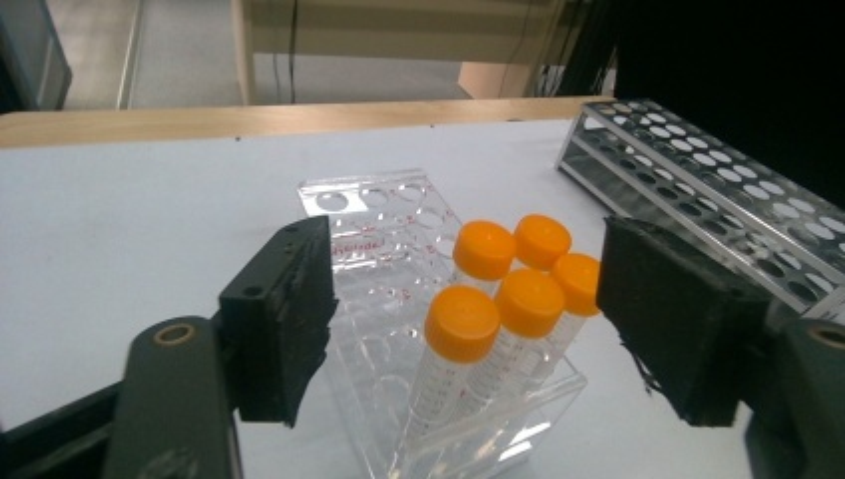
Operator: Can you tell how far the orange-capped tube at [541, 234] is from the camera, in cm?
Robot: 15.7 centimetres
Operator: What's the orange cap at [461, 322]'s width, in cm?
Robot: 1.9 centimetres
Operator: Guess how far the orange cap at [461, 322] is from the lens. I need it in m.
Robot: 0.121 metres
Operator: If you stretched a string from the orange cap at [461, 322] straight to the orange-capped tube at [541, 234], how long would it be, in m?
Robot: 0.055 metres
